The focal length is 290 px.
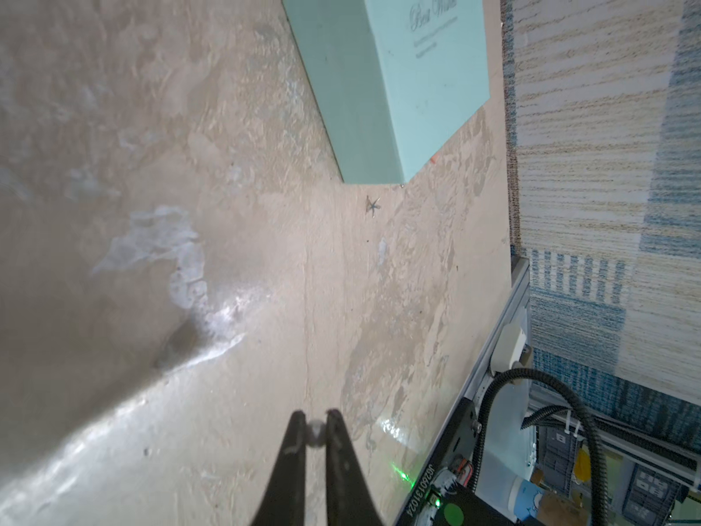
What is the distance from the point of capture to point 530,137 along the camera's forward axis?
330mm

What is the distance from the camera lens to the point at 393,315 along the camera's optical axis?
0.665 ft

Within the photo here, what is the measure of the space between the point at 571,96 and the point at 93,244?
0.374 metres

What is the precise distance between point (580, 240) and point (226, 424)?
409 mm

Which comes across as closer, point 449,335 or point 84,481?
point 84,481

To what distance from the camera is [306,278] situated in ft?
0.448

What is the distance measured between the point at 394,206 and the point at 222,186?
110mm

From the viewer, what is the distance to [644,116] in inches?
10.85

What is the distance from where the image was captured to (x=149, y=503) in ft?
0.324

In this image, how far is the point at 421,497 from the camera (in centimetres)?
28.0

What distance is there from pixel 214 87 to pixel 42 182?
5.5cm

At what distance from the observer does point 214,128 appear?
9.4 centimetres

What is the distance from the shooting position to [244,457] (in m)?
0.128

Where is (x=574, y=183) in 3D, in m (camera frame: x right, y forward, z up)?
(0.231, 0.334, 0.078)

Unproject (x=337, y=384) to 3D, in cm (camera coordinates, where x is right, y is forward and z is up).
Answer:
(-0.9, 16.9, -6.4)

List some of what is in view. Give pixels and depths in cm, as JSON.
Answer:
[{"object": "mint-green box", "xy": [406, 90], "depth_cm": 11.3}, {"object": "earrings", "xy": [316, 433], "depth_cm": 8.3}, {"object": "small star-shaped earring", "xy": [373, 205], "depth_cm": 16.2}]

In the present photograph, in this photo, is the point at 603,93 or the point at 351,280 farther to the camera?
the point at 603,93

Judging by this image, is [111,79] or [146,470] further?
[146,470]
